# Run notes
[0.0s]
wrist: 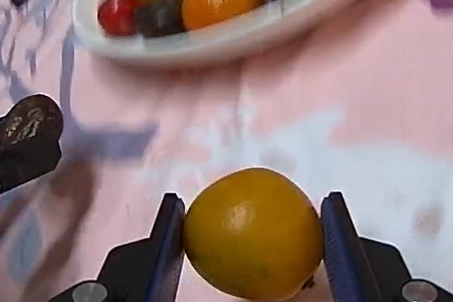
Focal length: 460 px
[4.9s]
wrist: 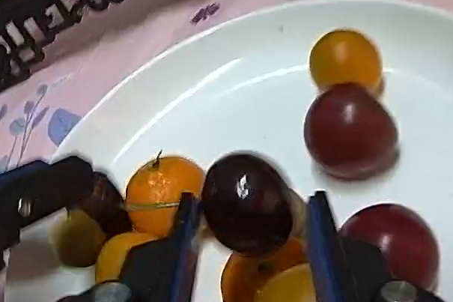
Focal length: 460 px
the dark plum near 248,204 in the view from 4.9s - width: 1.0 inches
